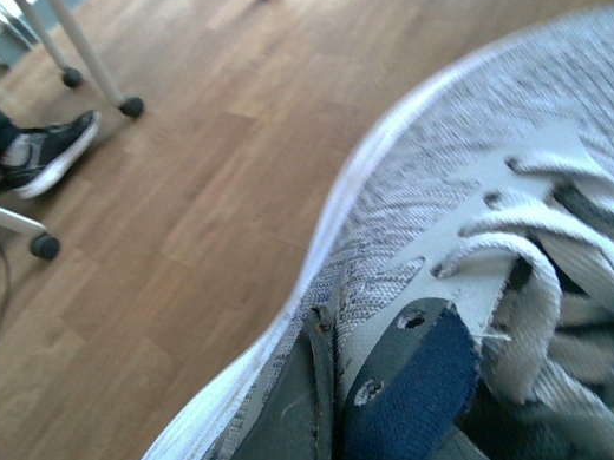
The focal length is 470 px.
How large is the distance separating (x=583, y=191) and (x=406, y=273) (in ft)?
0.16

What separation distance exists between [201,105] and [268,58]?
0.19 metres

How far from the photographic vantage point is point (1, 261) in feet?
3.48

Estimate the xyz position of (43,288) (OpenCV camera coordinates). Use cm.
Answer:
(-54.5, 12.1, 95.0)

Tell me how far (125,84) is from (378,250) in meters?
1.38

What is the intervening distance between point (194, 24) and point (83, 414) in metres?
1.09

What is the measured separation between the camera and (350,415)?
2.79 inches

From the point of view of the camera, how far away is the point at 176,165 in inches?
39.48

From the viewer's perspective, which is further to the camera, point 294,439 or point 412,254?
point 412,254

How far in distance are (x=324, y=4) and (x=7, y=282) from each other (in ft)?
3.20

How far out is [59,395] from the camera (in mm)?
776

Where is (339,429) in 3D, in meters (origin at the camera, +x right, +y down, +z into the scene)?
(0.005, 0.030, 0.072)

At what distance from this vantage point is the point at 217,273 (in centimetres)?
78.3

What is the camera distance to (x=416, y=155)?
0.14 m

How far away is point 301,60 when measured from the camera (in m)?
1.04

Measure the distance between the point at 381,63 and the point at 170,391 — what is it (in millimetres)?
699

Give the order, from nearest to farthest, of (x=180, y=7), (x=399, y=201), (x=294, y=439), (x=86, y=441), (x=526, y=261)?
1. (x=294, y=439)
2. (x=526, y=261)
3. (x=399, y=201)
4. (x=86, y=441)
5. (x=180, y=7)

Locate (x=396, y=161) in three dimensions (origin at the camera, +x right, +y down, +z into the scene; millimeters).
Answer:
(28, -21, 147)

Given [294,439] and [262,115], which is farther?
[262,115]

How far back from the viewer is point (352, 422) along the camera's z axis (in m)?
0.07

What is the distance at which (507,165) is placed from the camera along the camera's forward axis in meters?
0.12

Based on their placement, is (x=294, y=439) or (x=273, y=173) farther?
(x=273, y=173)

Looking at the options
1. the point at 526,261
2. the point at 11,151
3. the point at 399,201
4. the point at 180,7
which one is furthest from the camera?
the point at 180,7
